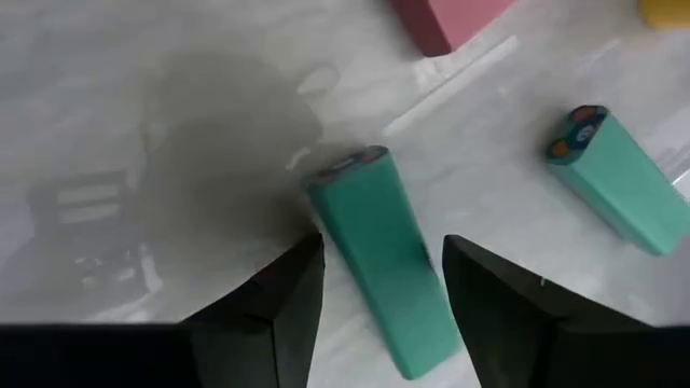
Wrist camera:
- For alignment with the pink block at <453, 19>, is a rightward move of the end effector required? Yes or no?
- Yes
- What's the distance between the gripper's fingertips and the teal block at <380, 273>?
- 0.010 metres
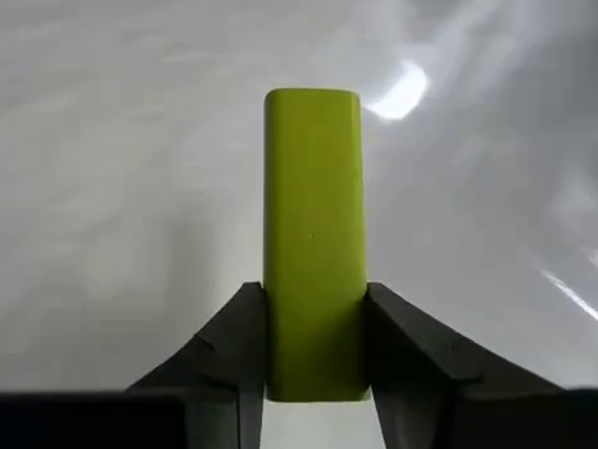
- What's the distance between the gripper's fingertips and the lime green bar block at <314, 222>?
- 0.024 metres
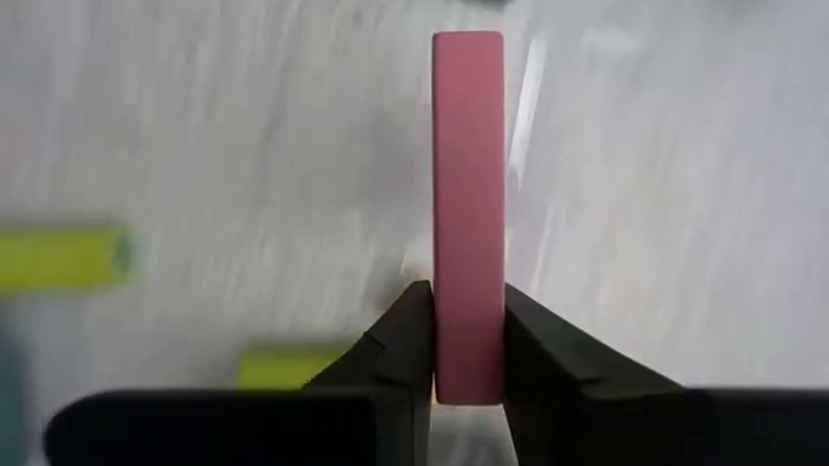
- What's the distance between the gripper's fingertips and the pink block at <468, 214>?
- 0.034 metres
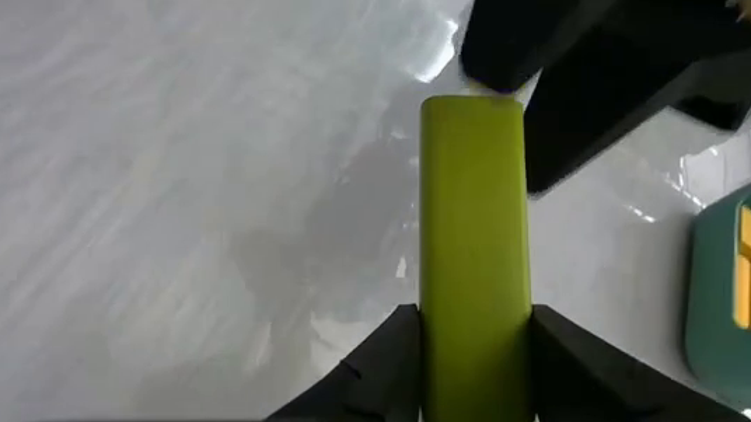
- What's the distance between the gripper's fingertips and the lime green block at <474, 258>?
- 0.020 metres
